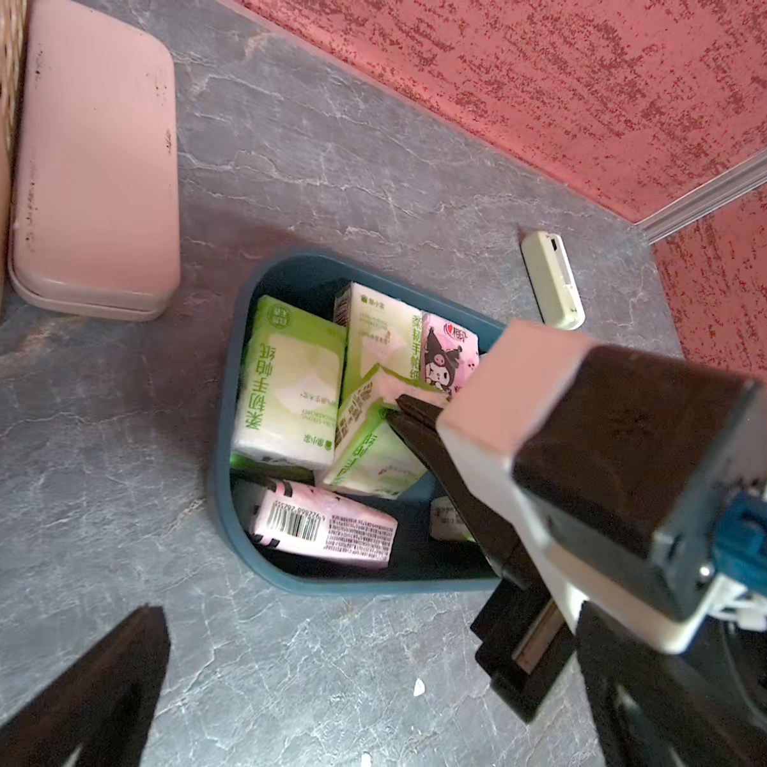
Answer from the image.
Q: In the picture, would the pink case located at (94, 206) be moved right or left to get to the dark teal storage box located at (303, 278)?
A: right
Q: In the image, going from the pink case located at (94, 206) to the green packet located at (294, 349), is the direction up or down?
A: down
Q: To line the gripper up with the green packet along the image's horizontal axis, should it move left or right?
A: left
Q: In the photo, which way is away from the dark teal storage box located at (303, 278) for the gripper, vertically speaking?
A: down
